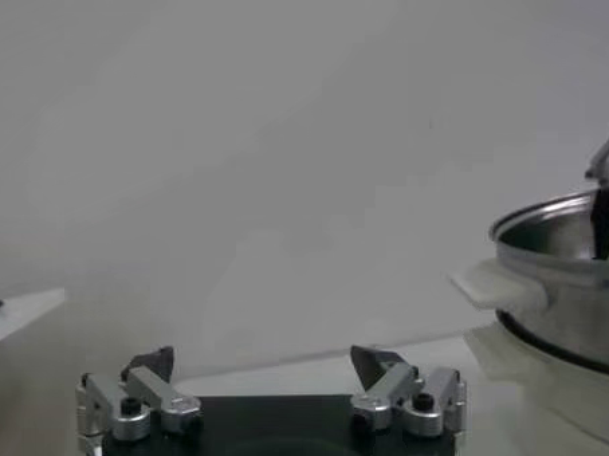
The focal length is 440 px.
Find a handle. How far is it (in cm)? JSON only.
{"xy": [496, 290], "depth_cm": 32.0}
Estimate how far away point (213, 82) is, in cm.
65.6
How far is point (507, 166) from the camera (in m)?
0.623
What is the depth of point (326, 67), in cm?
62.9
